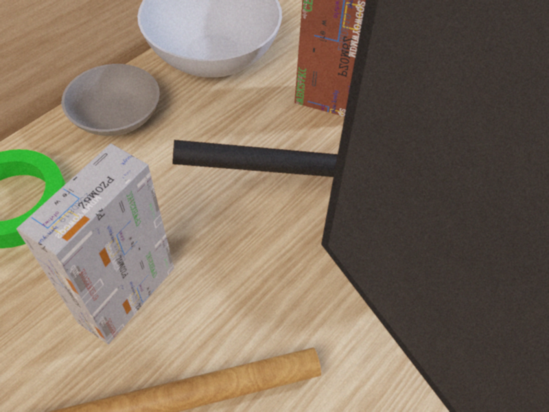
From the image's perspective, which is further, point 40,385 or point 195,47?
point 195,47

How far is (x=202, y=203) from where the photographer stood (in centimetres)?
58.9

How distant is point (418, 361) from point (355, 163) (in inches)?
5.85

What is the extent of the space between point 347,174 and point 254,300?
212mm

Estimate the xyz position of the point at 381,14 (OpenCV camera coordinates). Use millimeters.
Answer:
(50, -89, 260)

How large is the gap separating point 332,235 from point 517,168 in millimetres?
206

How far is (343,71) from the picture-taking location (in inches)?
24.15

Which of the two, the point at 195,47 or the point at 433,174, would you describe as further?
the point at 195,47

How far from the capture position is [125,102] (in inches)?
26.24

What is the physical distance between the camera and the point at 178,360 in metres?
0.491

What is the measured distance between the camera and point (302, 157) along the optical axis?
0.493 m

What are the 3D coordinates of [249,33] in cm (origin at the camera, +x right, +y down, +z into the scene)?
(-3.3, -22.7, 73.4)

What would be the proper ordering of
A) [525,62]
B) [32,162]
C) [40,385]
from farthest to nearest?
[32,162] → [40,385] → [525,62]

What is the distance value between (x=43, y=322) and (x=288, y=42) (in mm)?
464

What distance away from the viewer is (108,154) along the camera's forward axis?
41.6 centimetres

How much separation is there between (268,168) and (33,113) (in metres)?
0.695

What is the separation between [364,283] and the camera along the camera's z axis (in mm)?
408

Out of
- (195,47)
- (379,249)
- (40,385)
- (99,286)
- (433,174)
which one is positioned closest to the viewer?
(433,174)

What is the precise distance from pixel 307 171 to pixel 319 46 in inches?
6.88

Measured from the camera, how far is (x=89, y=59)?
1.043 m

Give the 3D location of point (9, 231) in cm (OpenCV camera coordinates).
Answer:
(-25.5, 2.4, 53.5)

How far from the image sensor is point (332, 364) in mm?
492

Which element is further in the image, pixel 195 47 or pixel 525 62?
pixel 195 47
